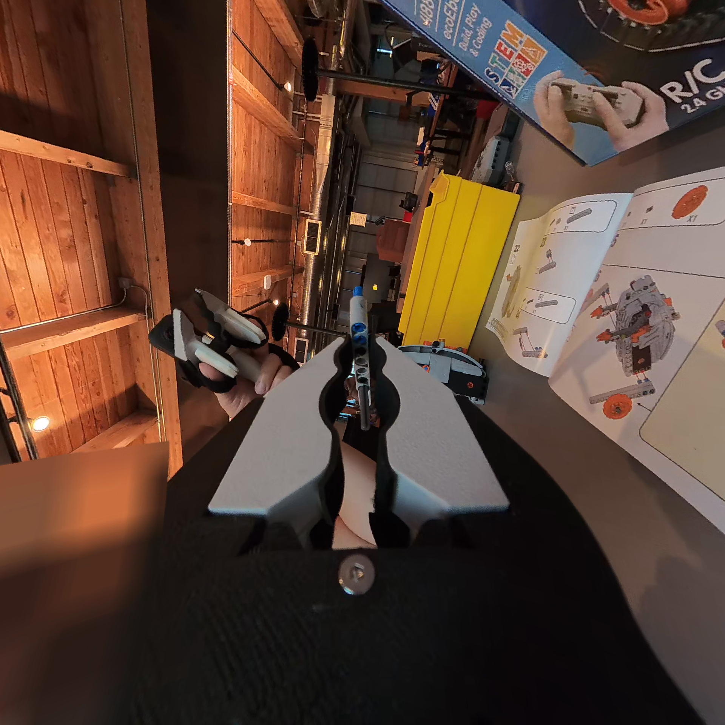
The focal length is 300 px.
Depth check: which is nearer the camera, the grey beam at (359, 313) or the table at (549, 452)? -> grey beam
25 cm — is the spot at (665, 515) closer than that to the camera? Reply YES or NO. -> YES
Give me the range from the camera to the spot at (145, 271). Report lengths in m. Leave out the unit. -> 2.948
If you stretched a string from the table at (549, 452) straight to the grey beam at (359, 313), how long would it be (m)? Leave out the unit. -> 0.180
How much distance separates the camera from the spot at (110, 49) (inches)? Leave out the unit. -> 90.9
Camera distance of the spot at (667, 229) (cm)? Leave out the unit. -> 14.7
